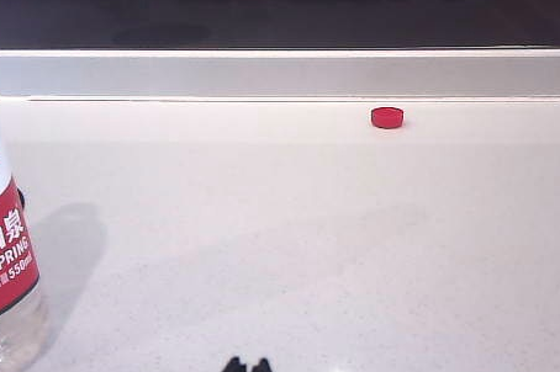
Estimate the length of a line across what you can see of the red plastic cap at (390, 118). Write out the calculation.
Real size: about 3.1 cm
Edges: (371, 118), (402, 118)
Apparent size = 402 - 371 = 31 px
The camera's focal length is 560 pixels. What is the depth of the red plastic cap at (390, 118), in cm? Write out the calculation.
Depth = focal length * real size / apparent size = 560 * 3.1 / 31 = 56.0 cm
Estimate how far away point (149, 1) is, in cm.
63.4
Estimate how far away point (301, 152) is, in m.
0.506
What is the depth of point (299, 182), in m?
0.449
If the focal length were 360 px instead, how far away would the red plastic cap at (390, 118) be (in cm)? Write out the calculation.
Depth = focal length * real size / apparent size = 360 * 3.1 / 31 = 36.0 cm
